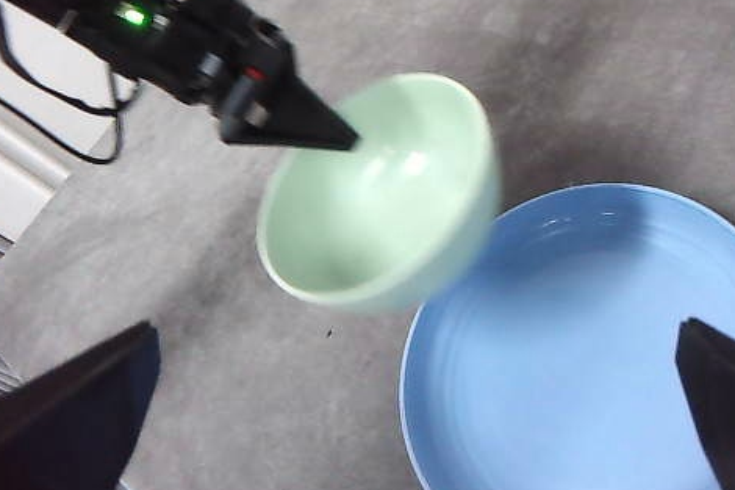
If the image were mistakenly rotated a full 360 degrees, which side of centre would the blue plate at column 549, row 426 land on, right or left?
1) left
2) right
-> 2
If the blue plate at column 549, row 426 were shoved to the right across the picture, would it head toward the edge or the middle?
1) the edge
2) the middle
-> 1
